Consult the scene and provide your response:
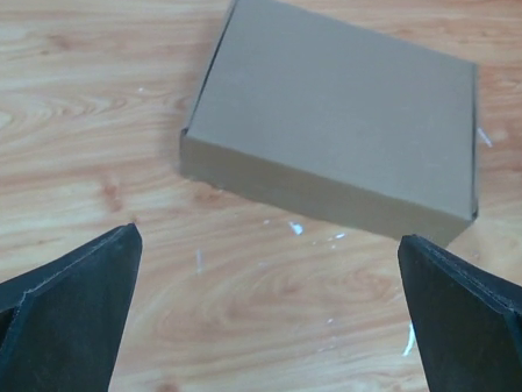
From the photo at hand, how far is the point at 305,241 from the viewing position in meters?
0.415

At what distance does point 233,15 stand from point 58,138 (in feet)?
0.658

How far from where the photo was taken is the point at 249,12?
1.428 feet

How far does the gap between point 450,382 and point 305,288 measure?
29.2 centimetres

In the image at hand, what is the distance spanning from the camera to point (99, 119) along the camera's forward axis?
16.98 inches

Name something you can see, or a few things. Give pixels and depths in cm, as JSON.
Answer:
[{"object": "box", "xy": [338, 128], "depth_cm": 39.6}]

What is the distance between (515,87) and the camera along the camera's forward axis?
0.544 m

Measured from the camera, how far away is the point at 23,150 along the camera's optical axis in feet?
1.331

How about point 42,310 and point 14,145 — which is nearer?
point 42,310

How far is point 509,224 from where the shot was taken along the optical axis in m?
0.460

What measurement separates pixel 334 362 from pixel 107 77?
34.2 cm

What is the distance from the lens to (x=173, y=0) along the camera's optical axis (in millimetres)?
507

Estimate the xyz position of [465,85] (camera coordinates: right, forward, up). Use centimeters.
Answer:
(20.4, 44.5, 11.0)

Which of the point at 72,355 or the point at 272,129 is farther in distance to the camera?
the point at 272,129

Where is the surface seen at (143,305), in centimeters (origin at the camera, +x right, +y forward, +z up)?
(-9.5, 37.0, -8.8)

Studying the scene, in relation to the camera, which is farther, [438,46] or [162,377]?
[438,46]

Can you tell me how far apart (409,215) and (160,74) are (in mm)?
281

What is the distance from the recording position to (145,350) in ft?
1.169
